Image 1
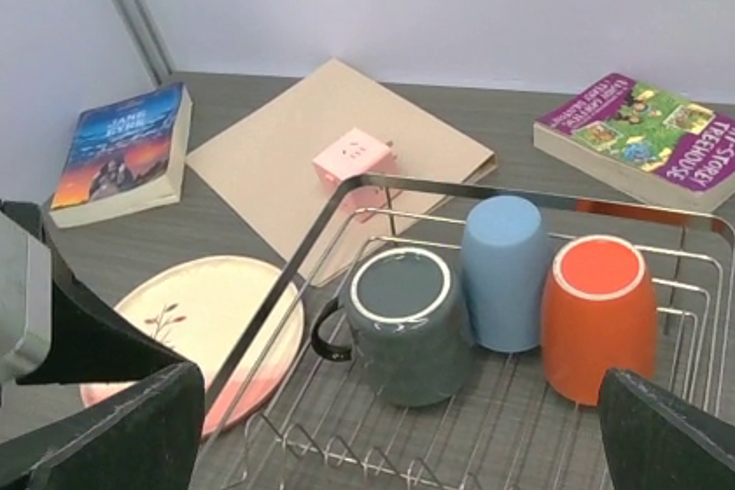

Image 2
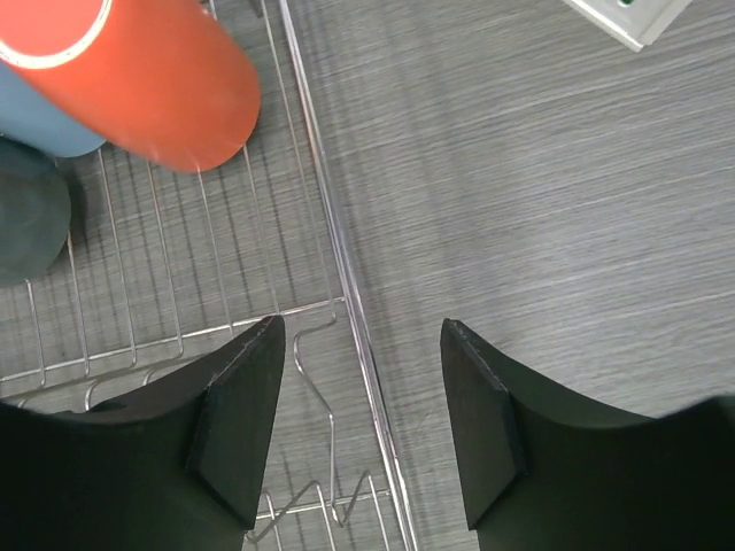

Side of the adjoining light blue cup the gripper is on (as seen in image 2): right
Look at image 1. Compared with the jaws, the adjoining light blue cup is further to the right in the image.
